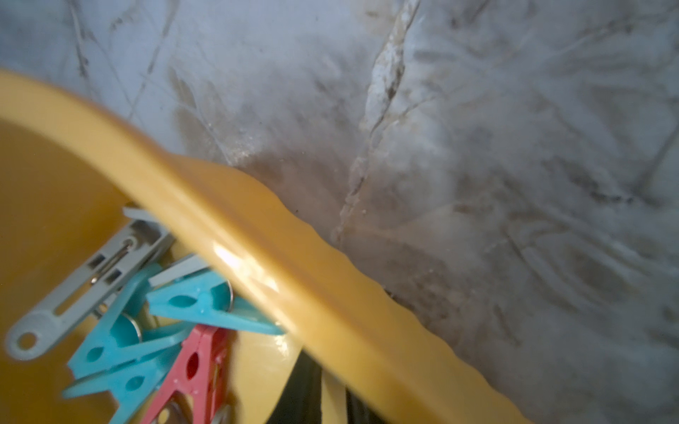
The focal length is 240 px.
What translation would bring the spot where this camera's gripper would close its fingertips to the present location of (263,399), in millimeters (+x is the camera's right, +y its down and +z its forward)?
(-32, 26, 9)

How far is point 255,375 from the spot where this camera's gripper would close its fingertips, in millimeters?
39

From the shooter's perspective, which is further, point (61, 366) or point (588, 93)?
point (61, 366)

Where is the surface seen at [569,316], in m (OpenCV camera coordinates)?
(0.089, 0.038, 0.090)

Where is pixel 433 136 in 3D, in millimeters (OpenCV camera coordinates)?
(36, -25, 87)

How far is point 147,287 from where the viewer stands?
0.312ft

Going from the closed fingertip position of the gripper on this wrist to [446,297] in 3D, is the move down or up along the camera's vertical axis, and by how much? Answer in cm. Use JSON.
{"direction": "up", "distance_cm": 1.9}

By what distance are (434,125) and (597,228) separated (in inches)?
2.68

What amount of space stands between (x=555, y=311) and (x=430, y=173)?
0.07 m

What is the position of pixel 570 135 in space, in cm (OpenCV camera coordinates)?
(8.2, -2.4, 8.3)

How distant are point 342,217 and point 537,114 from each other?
7.6 centimetres

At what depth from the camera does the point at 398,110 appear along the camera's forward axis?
87mm

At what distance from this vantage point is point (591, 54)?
0.08 m

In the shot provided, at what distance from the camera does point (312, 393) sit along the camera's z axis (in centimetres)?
6.6

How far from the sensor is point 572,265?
8.8 cm

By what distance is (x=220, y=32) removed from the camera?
90 millimetres

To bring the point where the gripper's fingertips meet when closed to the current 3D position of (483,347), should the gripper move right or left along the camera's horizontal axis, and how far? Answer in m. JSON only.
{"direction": "right", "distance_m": 0.059}

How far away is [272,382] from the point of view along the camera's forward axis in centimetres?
10.2

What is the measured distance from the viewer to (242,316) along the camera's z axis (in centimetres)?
8.9

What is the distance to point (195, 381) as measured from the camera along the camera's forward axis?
0.305 ft

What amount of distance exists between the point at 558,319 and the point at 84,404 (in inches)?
8.02

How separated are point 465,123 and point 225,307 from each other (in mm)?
110

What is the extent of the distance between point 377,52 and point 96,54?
0.369 feet
